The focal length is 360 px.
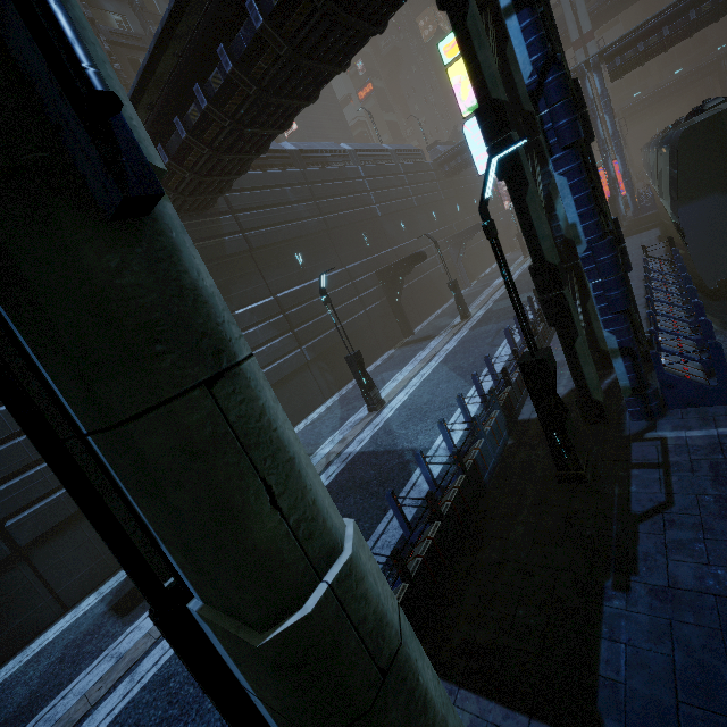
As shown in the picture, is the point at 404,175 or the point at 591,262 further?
the point at 404,175

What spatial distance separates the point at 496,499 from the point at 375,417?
721 cm

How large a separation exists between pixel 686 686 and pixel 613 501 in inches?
103

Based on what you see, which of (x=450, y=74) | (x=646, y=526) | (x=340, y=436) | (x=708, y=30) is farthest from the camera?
(x=708, y=30)

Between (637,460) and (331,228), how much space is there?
63.9 feet

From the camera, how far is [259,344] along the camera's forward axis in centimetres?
1656

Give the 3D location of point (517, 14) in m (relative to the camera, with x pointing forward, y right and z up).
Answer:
(5.68, 2.40, 5.45)

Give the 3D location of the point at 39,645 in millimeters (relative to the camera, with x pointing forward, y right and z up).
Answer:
(9398, -8385, -7298)

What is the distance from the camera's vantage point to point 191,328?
155cm

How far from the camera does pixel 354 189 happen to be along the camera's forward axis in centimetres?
2431

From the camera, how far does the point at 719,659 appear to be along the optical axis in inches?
144

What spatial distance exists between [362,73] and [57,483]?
7448 cm

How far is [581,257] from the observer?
21.6 ft

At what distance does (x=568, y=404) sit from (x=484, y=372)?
4.41 m

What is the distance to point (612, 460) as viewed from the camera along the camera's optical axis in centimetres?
667

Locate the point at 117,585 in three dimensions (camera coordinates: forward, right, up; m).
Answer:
(10.53, -7.13, -6.43)

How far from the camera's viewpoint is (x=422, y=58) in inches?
3014

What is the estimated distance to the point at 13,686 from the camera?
8289 mm

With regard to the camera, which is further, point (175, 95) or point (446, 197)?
point (446, 197)

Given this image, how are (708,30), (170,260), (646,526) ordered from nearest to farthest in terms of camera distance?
1. (170,260)
2. (646,526)
3. (708,30)

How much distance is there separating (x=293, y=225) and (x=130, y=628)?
17.6 meters

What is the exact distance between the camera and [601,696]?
3775 millimetres

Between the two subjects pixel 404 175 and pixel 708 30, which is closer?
pixel 404 175
